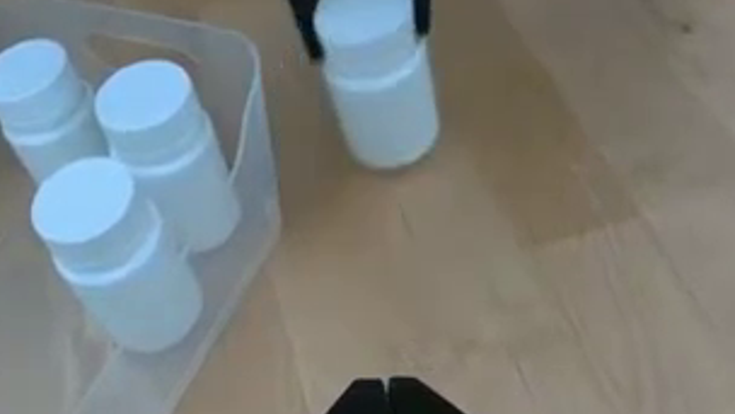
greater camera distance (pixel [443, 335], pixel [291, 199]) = Pixel [291, 199]
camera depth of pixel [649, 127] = 0.334 m
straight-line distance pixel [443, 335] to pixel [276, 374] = 0.062 m
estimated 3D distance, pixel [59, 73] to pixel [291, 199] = 0.105 m
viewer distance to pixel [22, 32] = 0.318 m
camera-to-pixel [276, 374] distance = 0.280 m
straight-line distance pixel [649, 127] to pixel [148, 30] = 0.203 m
